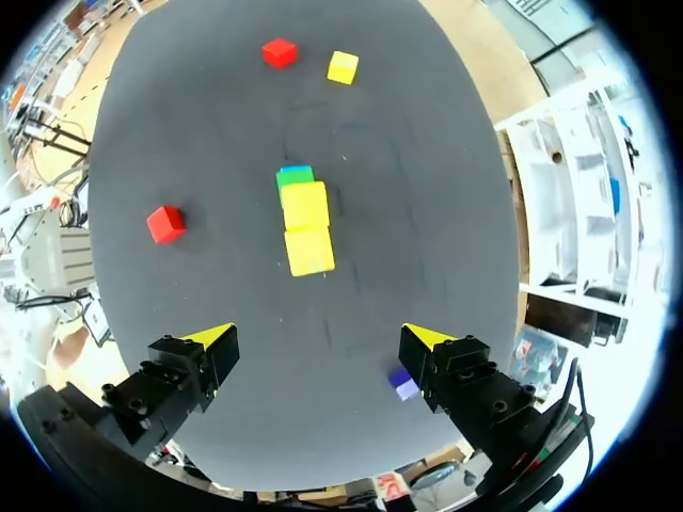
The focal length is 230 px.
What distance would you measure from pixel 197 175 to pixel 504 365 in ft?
1.933

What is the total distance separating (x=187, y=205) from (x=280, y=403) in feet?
0.913

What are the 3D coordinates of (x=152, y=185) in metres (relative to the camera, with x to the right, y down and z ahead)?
(-0.220, -0.080, 0.211)

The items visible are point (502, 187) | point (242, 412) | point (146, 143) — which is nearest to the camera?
point (146, 143)

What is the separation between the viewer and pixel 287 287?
23.9 centimetres

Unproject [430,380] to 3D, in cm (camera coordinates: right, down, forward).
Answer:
(4.0, 5.1, 7.1)

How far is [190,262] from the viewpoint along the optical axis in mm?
225

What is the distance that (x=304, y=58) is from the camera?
0.222 meters

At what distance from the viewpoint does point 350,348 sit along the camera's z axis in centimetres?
25.3

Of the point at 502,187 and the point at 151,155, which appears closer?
the point at 151,155

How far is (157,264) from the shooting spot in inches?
8.61

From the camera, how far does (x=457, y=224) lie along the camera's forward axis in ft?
0.850

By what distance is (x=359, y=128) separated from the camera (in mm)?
237

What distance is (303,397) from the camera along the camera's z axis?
0.251 meters

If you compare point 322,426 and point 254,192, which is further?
point 322,426

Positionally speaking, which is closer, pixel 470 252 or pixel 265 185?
pixel 265 185

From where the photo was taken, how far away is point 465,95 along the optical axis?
0.250 meters

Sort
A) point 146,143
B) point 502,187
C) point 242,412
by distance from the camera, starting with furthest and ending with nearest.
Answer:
1. point 502,187
2. point 242,412
3. point 146,143

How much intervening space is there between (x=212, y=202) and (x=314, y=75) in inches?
7.99

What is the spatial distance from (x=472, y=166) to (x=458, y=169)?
30 millimetres

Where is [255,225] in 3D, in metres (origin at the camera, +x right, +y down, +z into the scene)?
(-0.077, -0.025, 0.231)

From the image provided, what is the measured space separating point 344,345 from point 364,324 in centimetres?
3.5

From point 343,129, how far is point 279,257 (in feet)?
0.534
